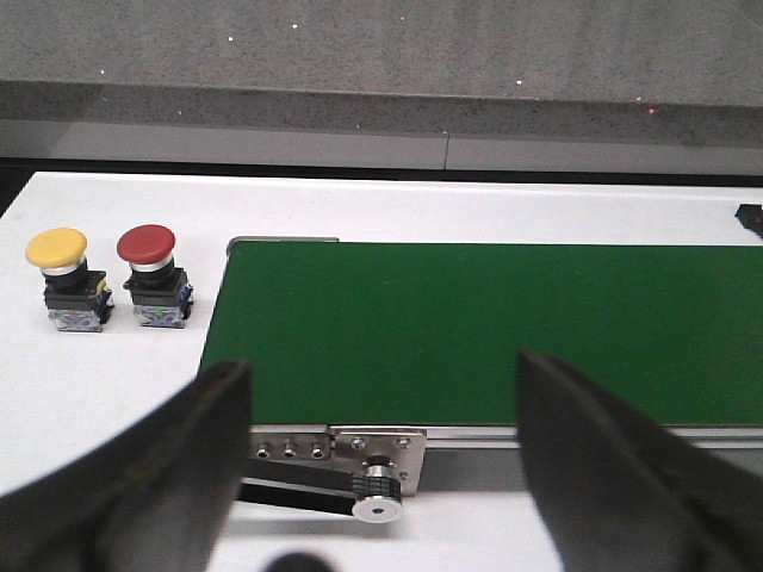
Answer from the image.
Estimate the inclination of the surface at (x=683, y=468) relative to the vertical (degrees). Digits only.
58
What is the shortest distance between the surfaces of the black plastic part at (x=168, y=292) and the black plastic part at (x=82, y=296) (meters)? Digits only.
0.019
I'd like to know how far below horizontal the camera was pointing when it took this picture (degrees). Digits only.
45
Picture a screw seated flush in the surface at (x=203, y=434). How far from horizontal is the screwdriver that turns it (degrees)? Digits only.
9
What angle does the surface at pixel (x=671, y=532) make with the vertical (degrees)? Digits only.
6
